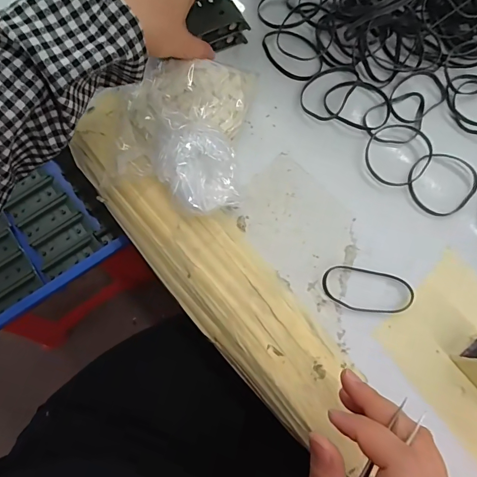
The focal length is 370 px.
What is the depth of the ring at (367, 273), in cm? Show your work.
Edge pixels: (321, 282), (414, 300)
True span ≈ 7.9 cm
Span in pixels = √((414 − 321)² + (300 − 282)²) = 95 px
Distance = focal length × true span ÷ span in pixels = 370 × 7.9 ÷ 95 = 30.8 cm
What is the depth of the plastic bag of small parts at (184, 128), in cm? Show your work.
Edge pixels: (198, 60), (198, 213)
True span ≈ 13.6 cm
Span in pixels = 213 − 60 = 153 px
Distance = focal length × true span ÷ span in pixels = 370 × 13.6 ÷ 153 = 32.9 cm
